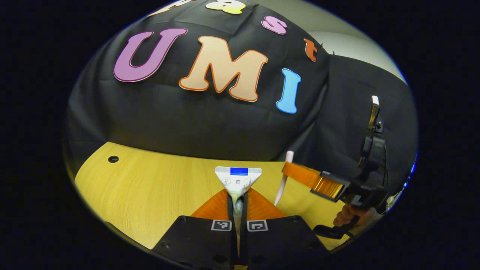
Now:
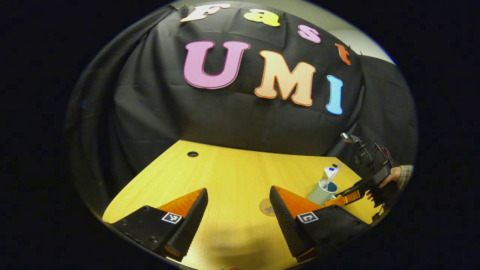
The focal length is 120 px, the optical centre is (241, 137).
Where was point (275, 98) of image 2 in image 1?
[206, 90]
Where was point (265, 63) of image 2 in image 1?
[201, 49]
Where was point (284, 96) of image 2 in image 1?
[218, 89]
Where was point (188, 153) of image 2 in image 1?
[109, 158]
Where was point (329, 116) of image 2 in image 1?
[279, 115]
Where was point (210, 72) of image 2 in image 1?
[135, 63]
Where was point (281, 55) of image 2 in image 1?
[225, 41]
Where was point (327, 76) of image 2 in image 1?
[283, 69]
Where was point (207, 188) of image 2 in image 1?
[119, 202]
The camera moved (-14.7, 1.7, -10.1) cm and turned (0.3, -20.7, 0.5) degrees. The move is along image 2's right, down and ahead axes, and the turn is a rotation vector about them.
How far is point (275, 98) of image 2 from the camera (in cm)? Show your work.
In image 1: (206, 90)
Lens distortion: too large to triangulate
Estimated depth ~ 53.0 cm
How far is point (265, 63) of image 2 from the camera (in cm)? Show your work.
In image 1: (201, 49)
Lens distortion: too large to triangulate
Estimated depth ~ 46.0 cm
